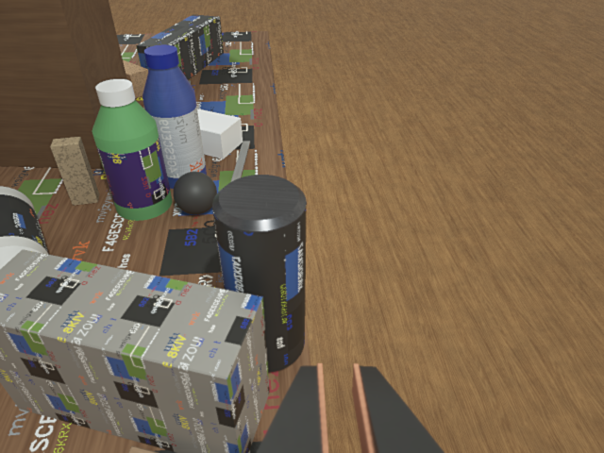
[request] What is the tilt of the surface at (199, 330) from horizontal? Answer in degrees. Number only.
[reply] 0
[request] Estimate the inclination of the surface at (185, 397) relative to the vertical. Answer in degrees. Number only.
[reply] 0
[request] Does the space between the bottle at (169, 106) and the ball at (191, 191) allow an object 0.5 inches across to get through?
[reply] yes
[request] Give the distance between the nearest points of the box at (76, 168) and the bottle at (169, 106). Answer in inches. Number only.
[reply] 2.6
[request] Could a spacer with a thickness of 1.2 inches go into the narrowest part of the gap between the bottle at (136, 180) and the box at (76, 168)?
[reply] no
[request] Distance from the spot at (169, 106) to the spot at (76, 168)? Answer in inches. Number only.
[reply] 4.4
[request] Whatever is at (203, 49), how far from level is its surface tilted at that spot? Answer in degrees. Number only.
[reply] 90
